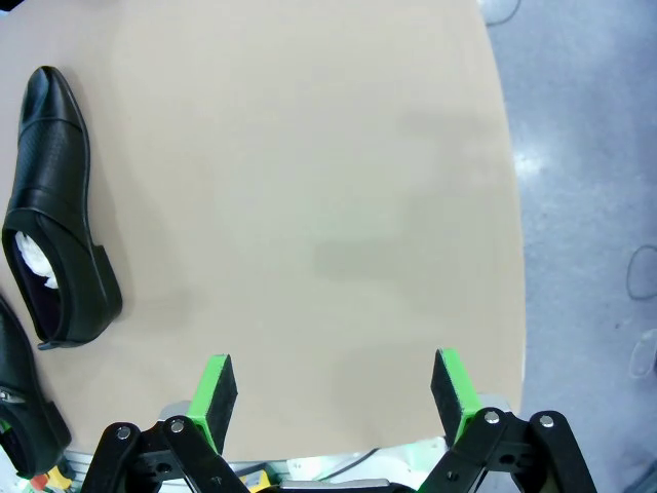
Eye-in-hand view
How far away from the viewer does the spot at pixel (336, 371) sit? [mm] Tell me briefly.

I'd say 339 mm.

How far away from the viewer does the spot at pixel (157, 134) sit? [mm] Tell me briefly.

Around 296 mm.

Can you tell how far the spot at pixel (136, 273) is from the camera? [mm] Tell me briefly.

324 mm, roughly.

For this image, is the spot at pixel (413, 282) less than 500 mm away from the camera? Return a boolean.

True

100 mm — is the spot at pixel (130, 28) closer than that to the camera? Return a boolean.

False

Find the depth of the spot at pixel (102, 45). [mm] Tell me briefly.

About 276 mm from the camera.

